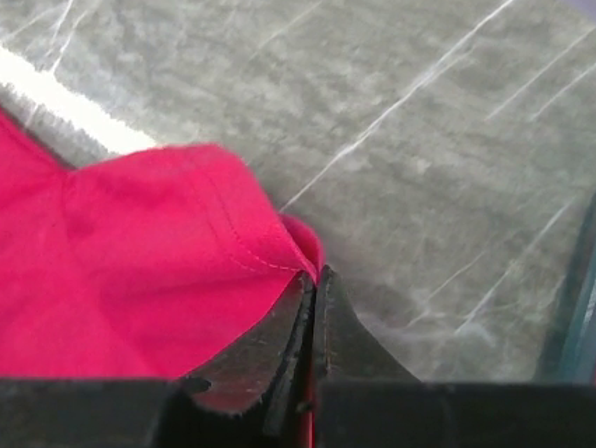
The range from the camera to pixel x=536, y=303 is 31 centimeters.
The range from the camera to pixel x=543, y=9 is 32 centimeters.
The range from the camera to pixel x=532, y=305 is 31 centimeters.
